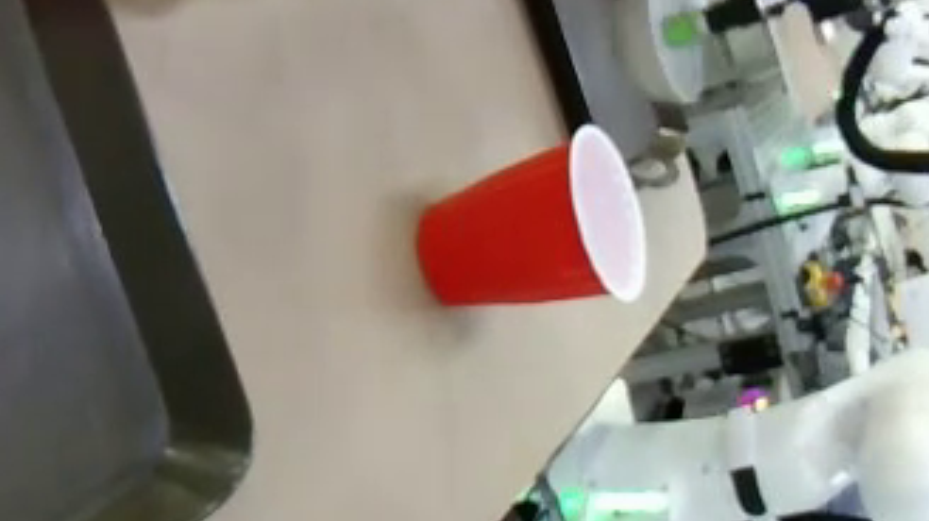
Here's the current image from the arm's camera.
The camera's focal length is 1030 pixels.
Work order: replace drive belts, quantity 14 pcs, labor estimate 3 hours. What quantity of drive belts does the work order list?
The work order lists 14 pcs of drive belts.

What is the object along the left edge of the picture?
A dark grey tray or pan

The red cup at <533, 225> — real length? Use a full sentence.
In the real world, the longest dimension of the red cup at <533, 225> is about 0.130 metres.

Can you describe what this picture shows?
A tilted, slightly blurry view of a light tabletop with dark-rimmed trays and a cup on it, with a cluttered workspace and white robotic-looking equipment in the background.

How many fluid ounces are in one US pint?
There are 16 US fluid ounces in one US pint.

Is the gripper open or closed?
Can't tell; its fingers aren't clearly visible.

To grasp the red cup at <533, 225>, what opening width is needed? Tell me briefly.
For the red cup at <533, 225>, the width is 0.079 metres.

